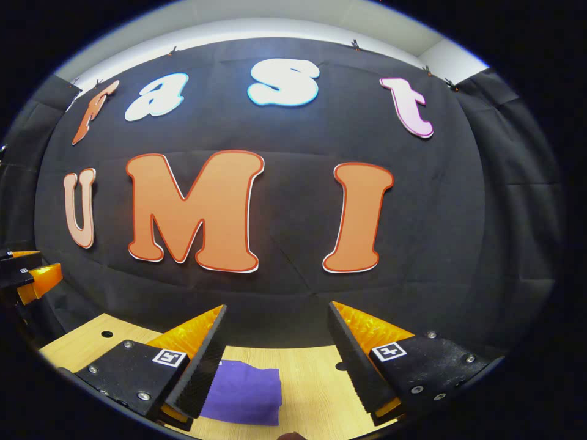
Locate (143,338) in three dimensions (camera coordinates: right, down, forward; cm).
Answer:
(-52.3, 49.1, 41.9)

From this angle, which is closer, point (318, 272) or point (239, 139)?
point (239, 139)

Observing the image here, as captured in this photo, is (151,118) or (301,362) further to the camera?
(301,362)

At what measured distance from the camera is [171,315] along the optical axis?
0.45m

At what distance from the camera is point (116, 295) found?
40.8cm

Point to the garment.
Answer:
(243, 394)

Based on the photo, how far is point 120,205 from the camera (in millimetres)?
352

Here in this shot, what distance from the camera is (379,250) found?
18.19 inches

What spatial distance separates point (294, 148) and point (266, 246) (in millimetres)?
247

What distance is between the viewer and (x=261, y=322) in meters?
0.48

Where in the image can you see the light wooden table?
[312,391]

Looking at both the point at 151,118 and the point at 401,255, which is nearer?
the point at 151,118

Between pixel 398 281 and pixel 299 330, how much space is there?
0.34 metres

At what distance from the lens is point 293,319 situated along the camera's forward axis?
0.49 m

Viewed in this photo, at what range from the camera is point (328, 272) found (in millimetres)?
456

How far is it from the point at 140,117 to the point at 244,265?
52.8 centimetres

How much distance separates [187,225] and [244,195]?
0.15 m

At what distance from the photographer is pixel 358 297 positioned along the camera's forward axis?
1.601ft

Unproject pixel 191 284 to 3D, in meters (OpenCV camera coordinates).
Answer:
(-0.253, 0.185, 0.423)
